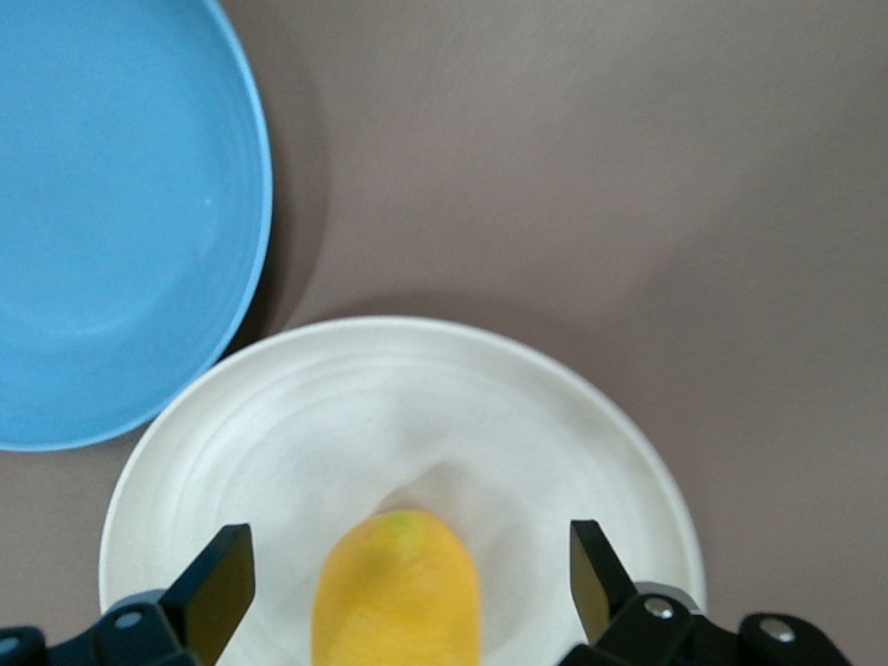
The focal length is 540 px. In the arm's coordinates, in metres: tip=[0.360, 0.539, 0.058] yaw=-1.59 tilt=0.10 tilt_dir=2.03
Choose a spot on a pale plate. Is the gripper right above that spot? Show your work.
Pale plate: pixel (279, 459)
Spot straight below the gripper: (429, 466)
Offset right in the picture ≈ -0.060 m
Offset up in the picture ≈ 0.003 m
Picture right, in the arm's axes = (cos(yaw), sin(yaw)) = (cos(-1.59), sin(-1.59)) = (-0.019, -1.000)
Picture up, in the arm's axes = (-sin(yaw), cos(yaw)) = (1.000, -0.019)
Move = offset right · picture right + offset up · picture up = -0.060 · (-0.019, -1.000) + 0.003 · (1.000, -0.019) = (0.004, 0.060) m
Goal = tip + move = (0.360, 0.539) + (0.004, 0.060) = (0.364, 0.599) m
Length of the move = √(0.004² + 0.060²) = 0.060 m
Lined up (within 0.02 m)? 0.060 ≥ 0.02, so no
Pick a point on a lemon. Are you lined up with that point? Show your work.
Lemon: pixel (398, 590)
Spot straight below the gripper: (429, 466)
Offset right in the picture ≈ -0.006 m
Offset up in the picture ≈ -0.024 m
Picture right, in the arm's axes = (cos(yaw), sin(yaw)) = (cos(-1.59), sin(-1.59)) = (-0.019, -1.000)
Picture up, in the arm's axes = (-sin(yaw), cos(yaw)) = (1.000, -0.019)
Move = offset right · picture right + offset up · picture up = -0.006 · (-0.019, -1.000) + (-0.024) · (1.000, -0.019) = (-0.024, 0.006) m
Goal = tip + move = (0.360, 0.539) + (-0.024, 0.006) = (0.336, 0.545) m
Length of the move = √((-0.024)² + 0.006²) = 0.025 m
Lined up (within 0.02 m)? 0.025 ≥ 0.02, so no
